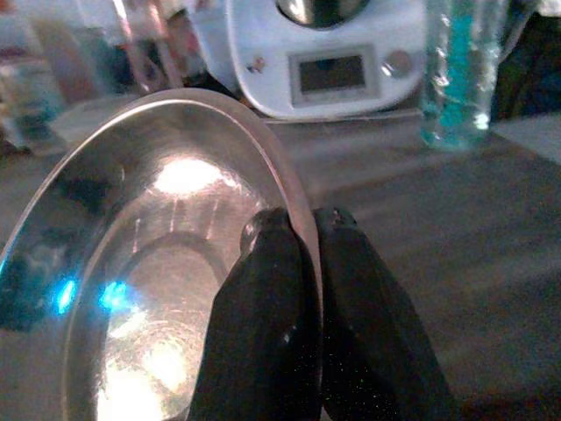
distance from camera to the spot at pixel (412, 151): 36.2 centimeters.
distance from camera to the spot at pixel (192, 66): 61.0 centimeters.
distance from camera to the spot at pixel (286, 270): 6.7 centimeters.
